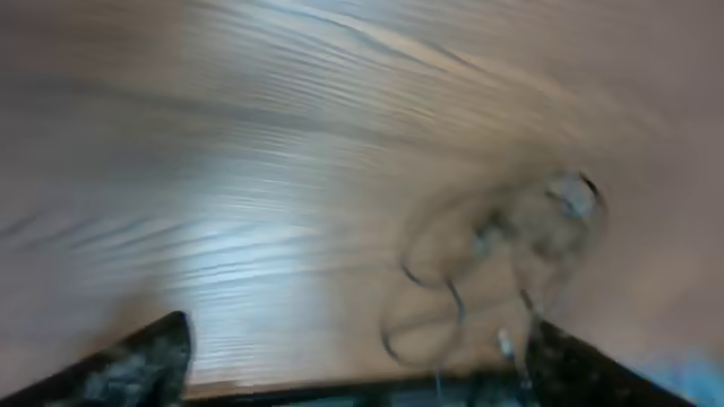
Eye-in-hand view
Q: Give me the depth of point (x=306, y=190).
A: 29.7 cm
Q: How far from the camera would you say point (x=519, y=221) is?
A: 39.4 cm
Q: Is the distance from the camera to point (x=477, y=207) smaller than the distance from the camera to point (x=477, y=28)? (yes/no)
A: No
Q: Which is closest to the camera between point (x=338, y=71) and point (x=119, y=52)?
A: Point (x=119, y=52)
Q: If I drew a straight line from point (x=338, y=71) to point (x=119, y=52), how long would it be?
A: 13.6 cm
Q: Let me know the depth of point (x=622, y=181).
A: 41.8 cm
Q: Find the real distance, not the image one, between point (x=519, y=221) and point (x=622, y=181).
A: 13.9 cm
